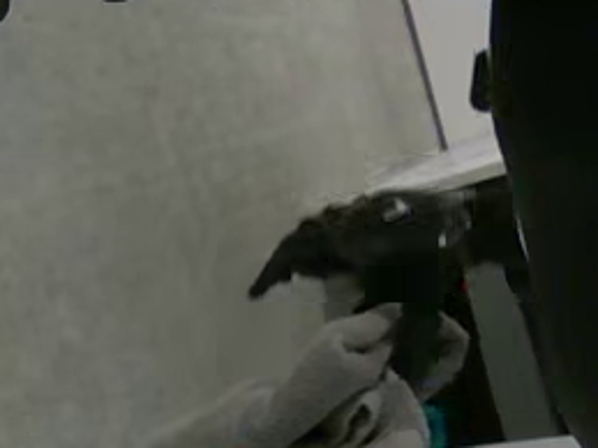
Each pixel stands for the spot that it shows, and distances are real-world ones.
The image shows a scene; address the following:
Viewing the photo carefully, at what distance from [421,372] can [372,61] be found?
1788mm

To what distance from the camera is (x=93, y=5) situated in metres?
1.262

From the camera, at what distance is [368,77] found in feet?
7.455

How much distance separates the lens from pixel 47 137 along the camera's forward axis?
1.095 m

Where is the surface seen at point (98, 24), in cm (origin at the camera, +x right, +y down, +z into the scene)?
(-27.7, -27.3, 126.2)

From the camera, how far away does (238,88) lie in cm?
161.7

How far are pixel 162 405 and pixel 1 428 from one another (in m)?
0.312

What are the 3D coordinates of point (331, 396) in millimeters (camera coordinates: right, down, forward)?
(21, 113, 595)

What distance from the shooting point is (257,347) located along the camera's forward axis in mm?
1453

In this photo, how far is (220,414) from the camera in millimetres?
633

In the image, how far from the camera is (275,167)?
1.677 meters

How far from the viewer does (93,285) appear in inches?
43.46

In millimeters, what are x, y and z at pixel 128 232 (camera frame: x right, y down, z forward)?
(-228, 11, 1203)

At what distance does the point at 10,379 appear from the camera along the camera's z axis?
3.041ft
